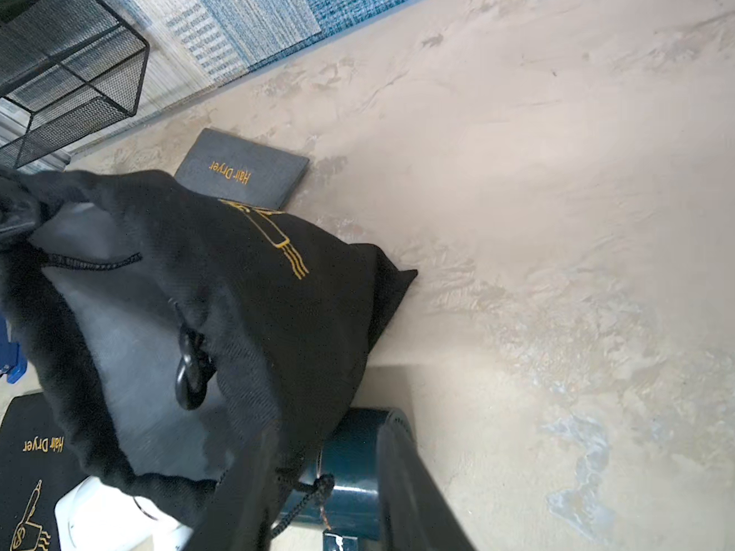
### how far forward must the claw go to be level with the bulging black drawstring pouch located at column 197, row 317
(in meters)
Approximately 0.053 meters

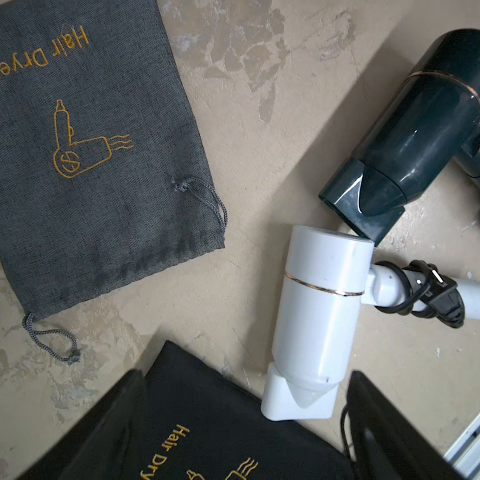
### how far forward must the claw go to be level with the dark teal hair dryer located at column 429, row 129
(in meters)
Approximately 0.149 meters

